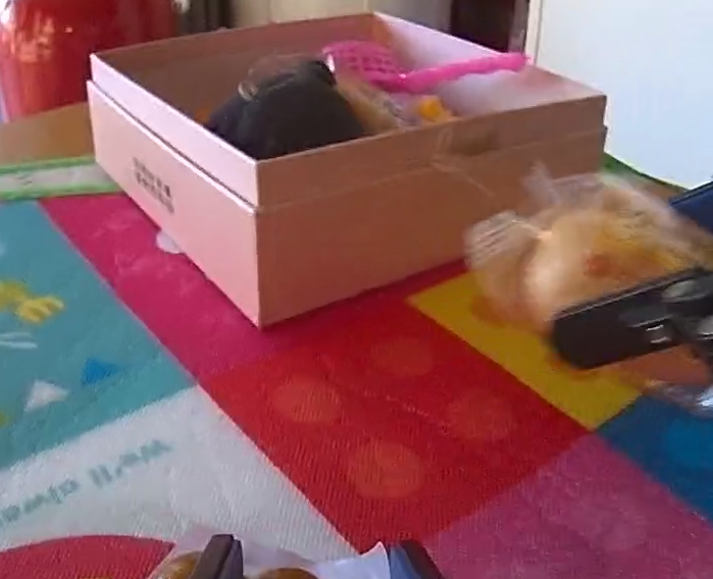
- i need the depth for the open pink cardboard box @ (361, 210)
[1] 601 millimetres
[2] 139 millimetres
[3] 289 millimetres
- [3] 289 millimetres
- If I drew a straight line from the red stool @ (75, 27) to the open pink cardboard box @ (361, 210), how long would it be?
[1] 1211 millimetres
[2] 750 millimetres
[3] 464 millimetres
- [2] 750 millimetres
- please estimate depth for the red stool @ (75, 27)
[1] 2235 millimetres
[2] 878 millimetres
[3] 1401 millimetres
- [2] 878 millimetres
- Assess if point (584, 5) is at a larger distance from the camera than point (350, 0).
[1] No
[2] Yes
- [1] No
